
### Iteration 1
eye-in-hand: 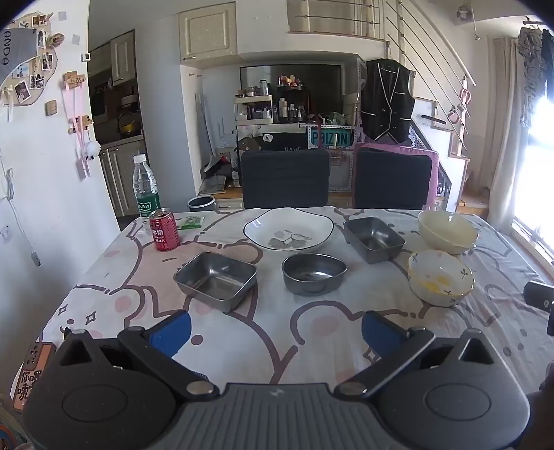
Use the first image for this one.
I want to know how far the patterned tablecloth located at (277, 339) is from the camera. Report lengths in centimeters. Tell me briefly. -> Maybe 38.3 centimetres.

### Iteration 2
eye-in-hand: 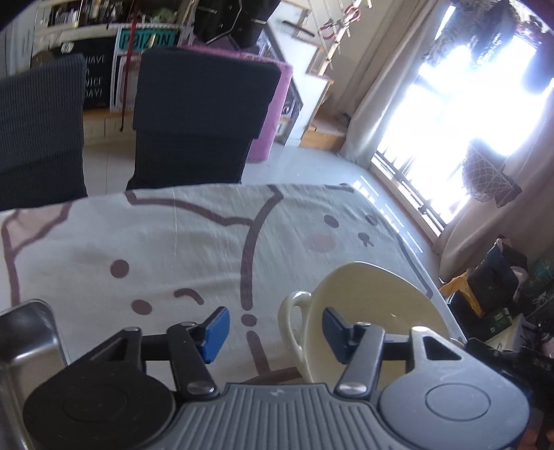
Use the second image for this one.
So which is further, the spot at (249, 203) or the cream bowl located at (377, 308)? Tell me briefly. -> Looks like the spot at (249, 203).

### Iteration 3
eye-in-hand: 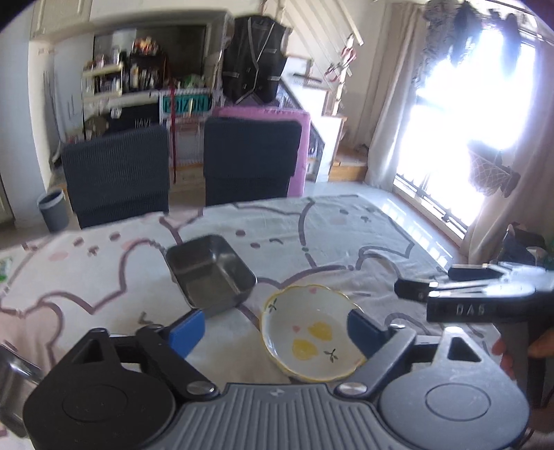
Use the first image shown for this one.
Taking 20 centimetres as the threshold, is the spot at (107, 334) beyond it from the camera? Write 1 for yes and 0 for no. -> 1
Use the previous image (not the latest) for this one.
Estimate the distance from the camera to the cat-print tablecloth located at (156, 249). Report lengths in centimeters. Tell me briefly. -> Roughly 23.5 centimetres.

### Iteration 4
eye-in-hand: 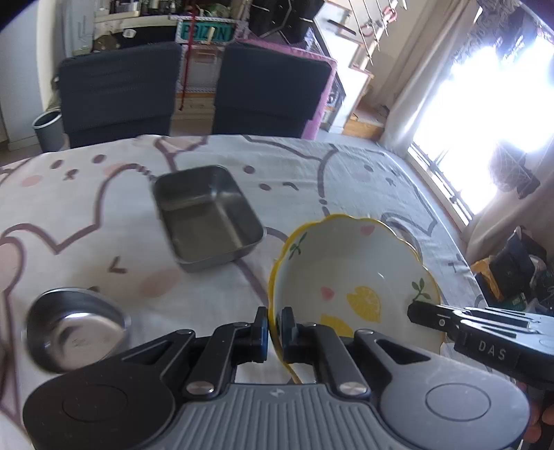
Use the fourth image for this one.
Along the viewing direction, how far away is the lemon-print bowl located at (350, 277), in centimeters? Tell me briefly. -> It's roughly 20.1 centimetres from the lens.
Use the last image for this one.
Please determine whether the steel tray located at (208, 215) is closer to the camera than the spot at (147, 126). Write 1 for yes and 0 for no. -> 1

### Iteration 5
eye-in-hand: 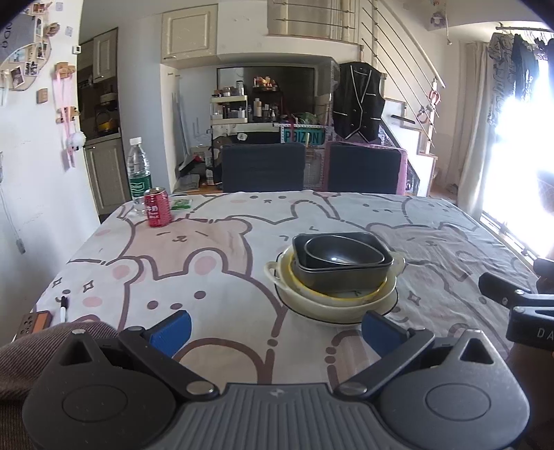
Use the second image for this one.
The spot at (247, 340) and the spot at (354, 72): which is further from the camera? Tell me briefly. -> Probably the spot at (354, 72).
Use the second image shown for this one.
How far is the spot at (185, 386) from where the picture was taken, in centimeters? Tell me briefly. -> Maybe 5.9 centimetres.
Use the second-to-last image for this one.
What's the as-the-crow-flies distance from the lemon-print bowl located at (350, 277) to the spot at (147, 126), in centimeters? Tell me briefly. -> Around 80.9 centimetres, point to point.
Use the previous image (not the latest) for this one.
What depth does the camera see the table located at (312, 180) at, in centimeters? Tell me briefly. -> That's 43.5 centimetres.
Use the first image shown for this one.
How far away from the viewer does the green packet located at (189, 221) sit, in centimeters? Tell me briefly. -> Maybe 72.9 centimetres.
